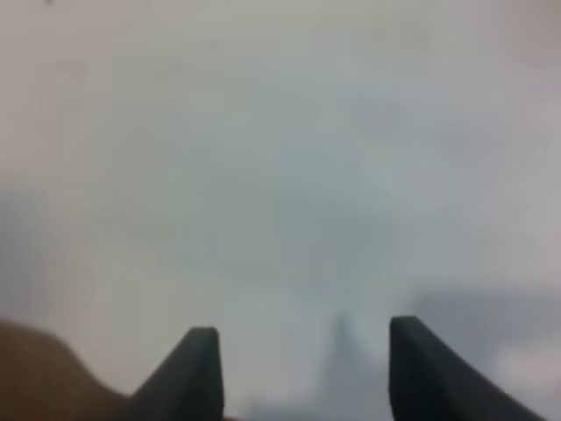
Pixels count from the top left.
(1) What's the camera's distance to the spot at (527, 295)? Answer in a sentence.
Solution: The camera's distance to the spot at (527, 295) comes out to 36.1 centimetres.
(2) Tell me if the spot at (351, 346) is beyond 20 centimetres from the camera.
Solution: yes
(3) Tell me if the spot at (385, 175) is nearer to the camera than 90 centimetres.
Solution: yes
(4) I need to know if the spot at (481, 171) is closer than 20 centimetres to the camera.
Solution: no
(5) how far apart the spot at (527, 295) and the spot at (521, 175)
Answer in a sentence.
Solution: The spot at (527, 295) and the spot at (521, 175) sit about 9.1 centimetres from each other.
